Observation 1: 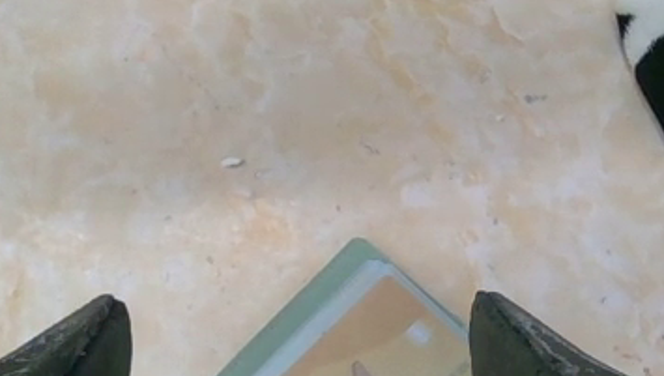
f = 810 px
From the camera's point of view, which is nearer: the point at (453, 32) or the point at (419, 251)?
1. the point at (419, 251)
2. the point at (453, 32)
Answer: 1
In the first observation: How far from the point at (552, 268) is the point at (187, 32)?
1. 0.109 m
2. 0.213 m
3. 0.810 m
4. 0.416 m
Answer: 2
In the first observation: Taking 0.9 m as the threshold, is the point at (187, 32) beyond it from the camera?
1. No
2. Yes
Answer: 1
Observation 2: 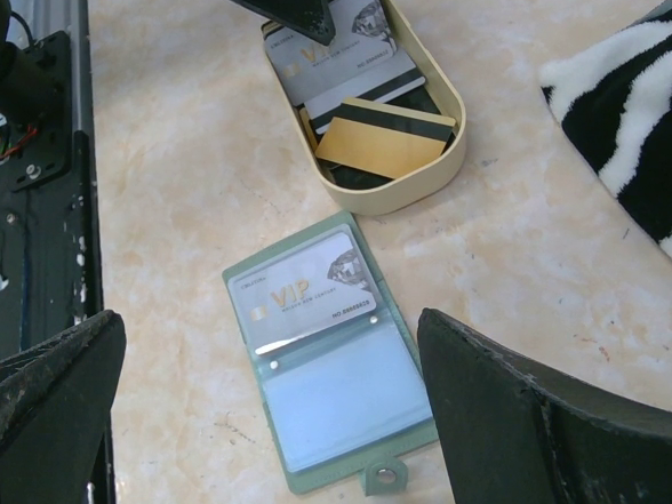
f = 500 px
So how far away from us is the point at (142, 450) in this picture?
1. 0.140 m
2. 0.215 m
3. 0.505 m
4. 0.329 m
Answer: 4
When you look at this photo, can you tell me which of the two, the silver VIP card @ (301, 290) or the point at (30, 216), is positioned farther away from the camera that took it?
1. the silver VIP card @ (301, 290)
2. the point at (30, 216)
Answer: 2
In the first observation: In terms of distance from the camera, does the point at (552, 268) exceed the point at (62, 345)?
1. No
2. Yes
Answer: 2
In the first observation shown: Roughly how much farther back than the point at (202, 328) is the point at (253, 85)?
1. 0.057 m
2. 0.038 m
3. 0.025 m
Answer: 1
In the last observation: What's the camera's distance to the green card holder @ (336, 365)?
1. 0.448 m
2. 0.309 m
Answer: 2
